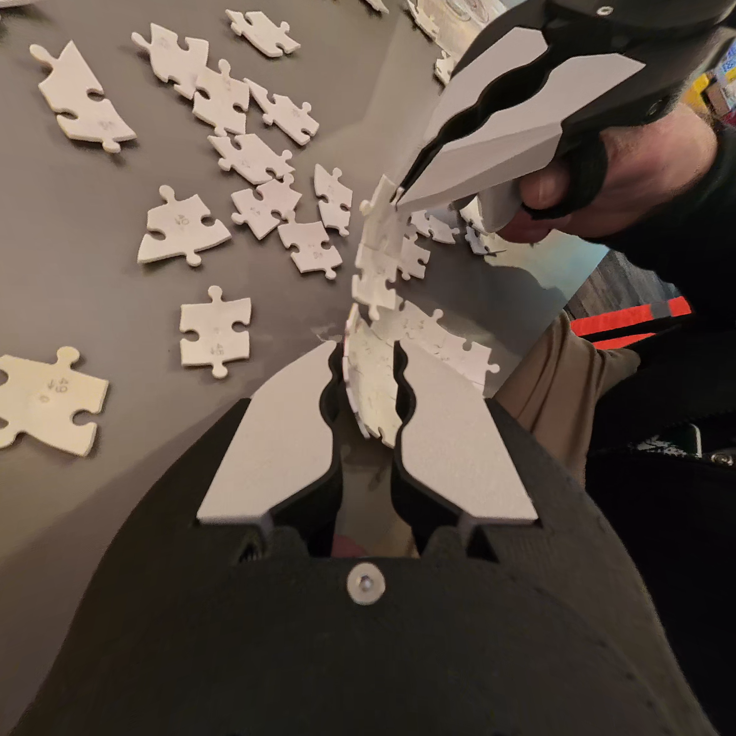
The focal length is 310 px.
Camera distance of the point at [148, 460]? 4.4 inches
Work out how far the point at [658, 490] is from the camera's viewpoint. 8.3 inches
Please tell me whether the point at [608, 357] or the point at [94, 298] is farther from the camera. The point at [608, 357]
